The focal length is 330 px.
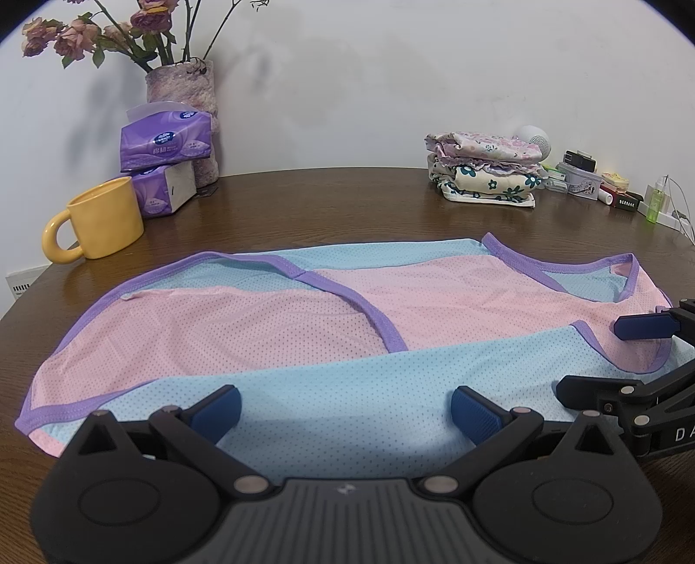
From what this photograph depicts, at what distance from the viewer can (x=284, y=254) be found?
28.1cm

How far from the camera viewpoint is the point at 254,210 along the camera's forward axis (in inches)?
15.34

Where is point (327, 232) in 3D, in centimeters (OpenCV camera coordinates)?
(-2.2, -8.5, 32.7)

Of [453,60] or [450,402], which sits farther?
[453,60]

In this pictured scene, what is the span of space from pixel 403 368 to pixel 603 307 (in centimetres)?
19.4

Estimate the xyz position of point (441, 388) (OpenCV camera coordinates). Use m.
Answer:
(0.049, 0.039, 0.162)

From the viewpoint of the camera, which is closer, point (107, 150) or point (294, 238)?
point (294, 238)

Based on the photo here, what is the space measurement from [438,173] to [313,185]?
0.654 ft

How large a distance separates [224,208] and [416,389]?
0.367 metres

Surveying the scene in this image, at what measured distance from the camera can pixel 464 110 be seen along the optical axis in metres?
0.532

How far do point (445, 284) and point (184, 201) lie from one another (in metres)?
0.403

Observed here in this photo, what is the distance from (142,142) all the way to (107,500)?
0.452 metres

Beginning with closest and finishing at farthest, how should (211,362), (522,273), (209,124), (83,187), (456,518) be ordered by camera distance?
1. (456,518)
2. (211,362)
3. (522,273)
4. (209,124)
5. (83,187)

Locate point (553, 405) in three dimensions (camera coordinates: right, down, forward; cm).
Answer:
(11.3, 5.1, 14.7)

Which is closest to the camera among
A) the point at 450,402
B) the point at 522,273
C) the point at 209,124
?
the point at 450,402

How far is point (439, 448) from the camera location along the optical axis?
133mm

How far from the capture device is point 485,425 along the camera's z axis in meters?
0.110

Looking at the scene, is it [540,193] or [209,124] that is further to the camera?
[540,193]

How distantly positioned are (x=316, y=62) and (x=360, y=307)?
536 millimetres

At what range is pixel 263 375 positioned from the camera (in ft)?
0.551

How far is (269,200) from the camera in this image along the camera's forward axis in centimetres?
42.2

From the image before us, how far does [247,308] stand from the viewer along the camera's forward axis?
0.220 meters

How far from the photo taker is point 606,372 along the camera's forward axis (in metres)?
0.158
